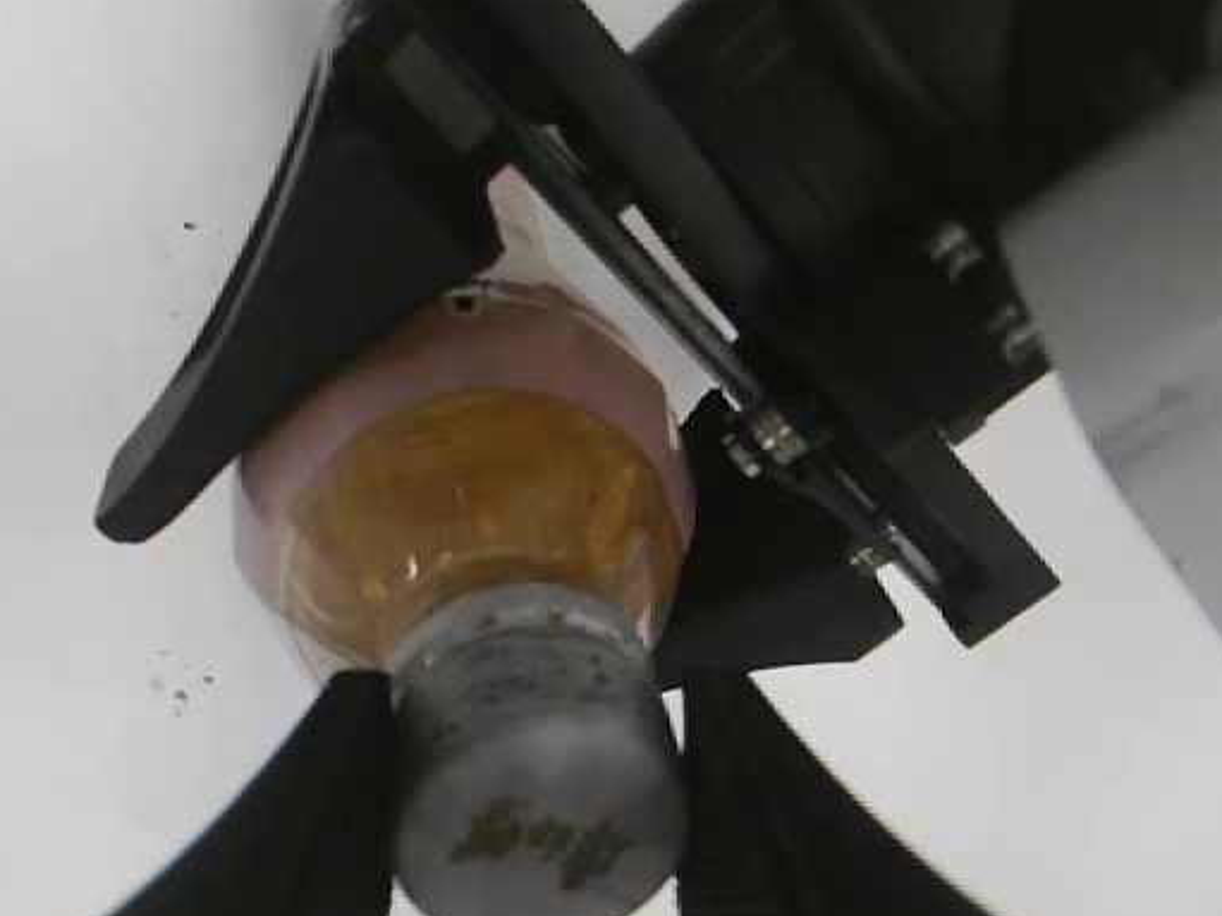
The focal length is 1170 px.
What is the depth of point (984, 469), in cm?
36.6
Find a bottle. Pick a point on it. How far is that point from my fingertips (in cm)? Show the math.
Where the fingertips would meet: at (542, 766), depth: about 12.1 cm
Bottle: at (465, 522), depth: about 12.3 cm
Ahead = object depth - fingertip depth = 12.3 - 12.1 = 0.2 cm
Right of the fingertips: about -0.8 cm
Down from the fingertips: about -2.5 cm
Straight-line distance = sqrt(ahead^2 + right^2 + down^2) = sqrt(0.2^2 + (-0.8)^2 + (-2.5)^2) = 2.6 cm
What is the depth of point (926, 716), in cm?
40.8
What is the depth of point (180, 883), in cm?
8.1
